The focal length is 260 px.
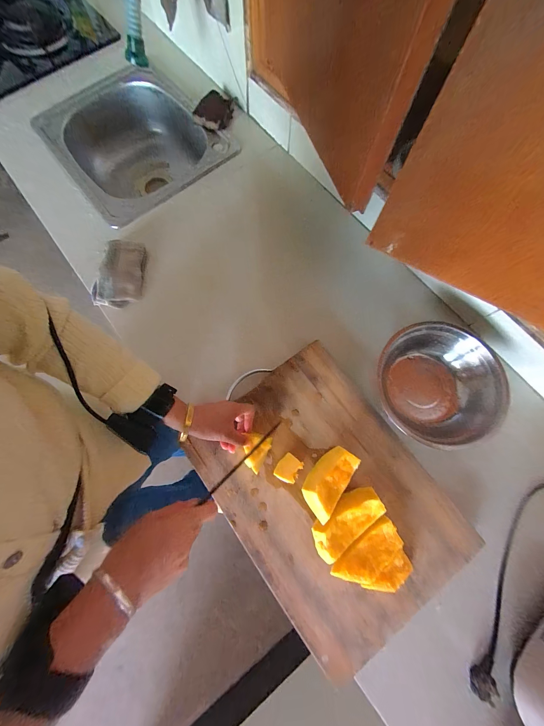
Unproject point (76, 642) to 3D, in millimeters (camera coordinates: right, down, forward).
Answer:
(-167, 238, 218)

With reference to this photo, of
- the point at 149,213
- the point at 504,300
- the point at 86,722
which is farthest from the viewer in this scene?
the point at 86,722

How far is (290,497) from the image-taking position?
440 millimetres

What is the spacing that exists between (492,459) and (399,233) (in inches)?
19.38

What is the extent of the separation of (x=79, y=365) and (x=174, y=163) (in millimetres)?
926

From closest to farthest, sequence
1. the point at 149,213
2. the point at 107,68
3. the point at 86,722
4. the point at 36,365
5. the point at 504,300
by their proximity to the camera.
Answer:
the point at 36,365
the point at 504,300
the point at 149,213
the point at 107,68
the point at 86,722

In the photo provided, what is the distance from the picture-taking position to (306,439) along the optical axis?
0.465 metres

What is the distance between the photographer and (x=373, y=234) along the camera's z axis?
410 millimetres

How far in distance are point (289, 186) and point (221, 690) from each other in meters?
1.866

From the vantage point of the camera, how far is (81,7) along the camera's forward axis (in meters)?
1.030

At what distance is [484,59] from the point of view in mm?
202

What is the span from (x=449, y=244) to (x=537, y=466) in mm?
475

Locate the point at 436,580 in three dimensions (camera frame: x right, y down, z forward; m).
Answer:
(0.258, 0.342, 0.403)

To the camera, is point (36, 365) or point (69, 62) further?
point (69, 62)

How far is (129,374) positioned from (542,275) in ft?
1.808

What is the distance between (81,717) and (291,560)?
1.434 metres

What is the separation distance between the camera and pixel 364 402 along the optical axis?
0.498 m

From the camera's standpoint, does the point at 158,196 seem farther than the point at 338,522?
Yes

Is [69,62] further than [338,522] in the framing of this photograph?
Yes

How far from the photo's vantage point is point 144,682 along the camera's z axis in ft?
3.439

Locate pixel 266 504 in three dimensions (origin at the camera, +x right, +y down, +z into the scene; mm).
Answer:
(-10, 243, 439)

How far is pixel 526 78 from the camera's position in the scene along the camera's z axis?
205 mm

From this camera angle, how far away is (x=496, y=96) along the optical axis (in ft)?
0.720
